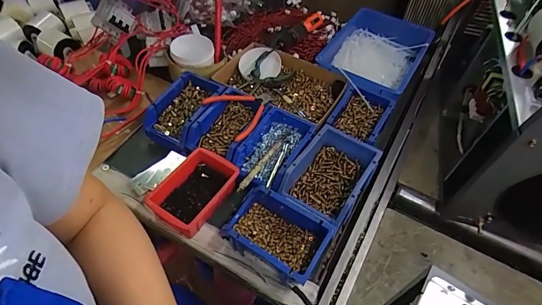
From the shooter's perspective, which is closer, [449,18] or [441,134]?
[441,134]

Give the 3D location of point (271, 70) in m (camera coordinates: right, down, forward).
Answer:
(0.001, -0.191, 0.784)

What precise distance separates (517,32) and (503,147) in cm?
24.3

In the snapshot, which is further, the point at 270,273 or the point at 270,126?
the point at 270,126

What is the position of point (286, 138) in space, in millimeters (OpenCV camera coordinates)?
(31, -27, 681)

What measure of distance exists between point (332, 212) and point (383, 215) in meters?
0.120

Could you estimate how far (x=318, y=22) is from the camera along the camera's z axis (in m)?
0.955

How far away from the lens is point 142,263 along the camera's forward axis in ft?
1.013

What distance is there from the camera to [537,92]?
1.599ft

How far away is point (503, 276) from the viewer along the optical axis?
1.899ft

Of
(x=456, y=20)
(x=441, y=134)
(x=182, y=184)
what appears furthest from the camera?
(x=456, y=20)

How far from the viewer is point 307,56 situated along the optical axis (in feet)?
2.902

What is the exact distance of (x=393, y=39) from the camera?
898 millimetres

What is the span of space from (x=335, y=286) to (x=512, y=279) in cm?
30.3

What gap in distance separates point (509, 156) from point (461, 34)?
513 millimetres

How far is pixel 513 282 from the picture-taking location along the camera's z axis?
1.880 ft

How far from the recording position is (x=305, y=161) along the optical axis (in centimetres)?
63.5

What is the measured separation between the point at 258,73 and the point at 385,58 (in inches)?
13.86

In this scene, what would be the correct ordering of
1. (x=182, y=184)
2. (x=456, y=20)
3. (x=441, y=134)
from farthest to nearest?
1. (x=456, y=20)
2. (x=441, y=134)
3. (x=182, y=184)

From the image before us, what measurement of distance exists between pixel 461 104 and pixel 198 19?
0.702 m

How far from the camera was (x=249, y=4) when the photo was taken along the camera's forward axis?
1055 mm

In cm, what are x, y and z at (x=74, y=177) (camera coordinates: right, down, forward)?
(-16.2, 2.1, 27.9)

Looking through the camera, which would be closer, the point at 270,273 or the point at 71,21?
the point at 270,273
